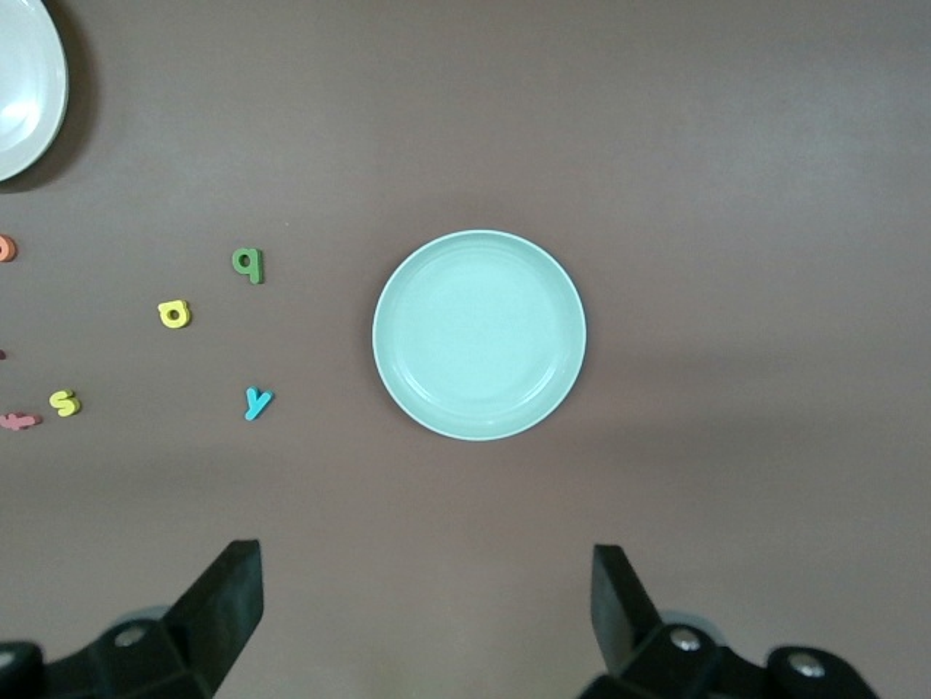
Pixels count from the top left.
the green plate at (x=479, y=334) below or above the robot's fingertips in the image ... above
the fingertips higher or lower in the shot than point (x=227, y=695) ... higher
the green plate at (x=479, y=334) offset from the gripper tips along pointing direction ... 388 millimetres
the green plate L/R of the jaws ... right
